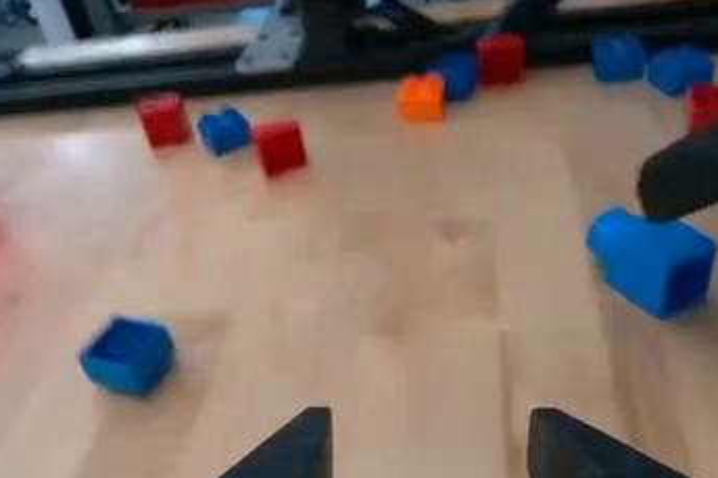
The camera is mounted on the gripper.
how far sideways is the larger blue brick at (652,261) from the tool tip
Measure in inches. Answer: 4.7 in to the right
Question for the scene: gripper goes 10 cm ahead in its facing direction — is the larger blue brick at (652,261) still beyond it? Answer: yes
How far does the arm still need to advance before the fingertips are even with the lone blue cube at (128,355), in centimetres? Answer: 20.1 cm
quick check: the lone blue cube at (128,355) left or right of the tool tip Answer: left
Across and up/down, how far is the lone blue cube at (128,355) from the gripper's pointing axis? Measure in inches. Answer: 4.9 in to the left and 2.6 in down
